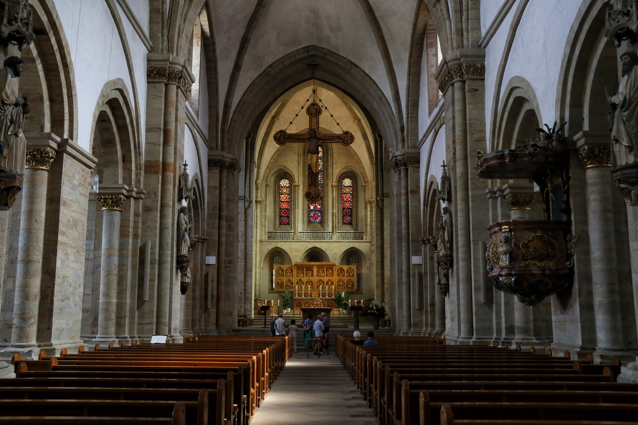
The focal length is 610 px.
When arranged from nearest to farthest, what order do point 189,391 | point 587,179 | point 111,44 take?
point 189,391
point 587,179
point 111,44

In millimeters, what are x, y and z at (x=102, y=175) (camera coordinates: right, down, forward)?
(-4526, -779, 12685)

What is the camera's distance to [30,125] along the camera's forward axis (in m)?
9.07

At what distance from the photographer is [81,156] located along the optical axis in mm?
9734

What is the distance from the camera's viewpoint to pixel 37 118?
911 cm

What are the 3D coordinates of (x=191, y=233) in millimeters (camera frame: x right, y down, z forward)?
(-3325, 557, 15851)

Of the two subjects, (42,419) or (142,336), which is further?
(142,336)

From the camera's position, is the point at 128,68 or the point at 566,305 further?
the point at 128,68

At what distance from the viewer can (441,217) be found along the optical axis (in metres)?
15.6

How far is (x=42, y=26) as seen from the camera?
868 centimetres

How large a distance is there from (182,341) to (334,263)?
21908mm

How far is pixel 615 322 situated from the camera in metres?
7.93

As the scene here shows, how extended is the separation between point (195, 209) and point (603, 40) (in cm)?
1401

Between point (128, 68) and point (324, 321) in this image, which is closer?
point (128, 68)

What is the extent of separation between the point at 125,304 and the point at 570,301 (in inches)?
330

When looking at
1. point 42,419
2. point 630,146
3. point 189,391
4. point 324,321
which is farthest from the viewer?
point 324,321

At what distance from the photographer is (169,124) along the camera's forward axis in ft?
45.2

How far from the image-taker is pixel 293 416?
7417 mm

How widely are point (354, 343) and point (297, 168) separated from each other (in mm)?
24287

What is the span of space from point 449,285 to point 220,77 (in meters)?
11.4

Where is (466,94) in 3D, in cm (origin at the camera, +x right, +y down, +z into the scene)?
(325, -261, 1341)

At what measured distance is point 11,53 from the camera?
266 inches

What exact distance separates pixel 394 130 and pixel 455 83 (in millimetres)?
9035
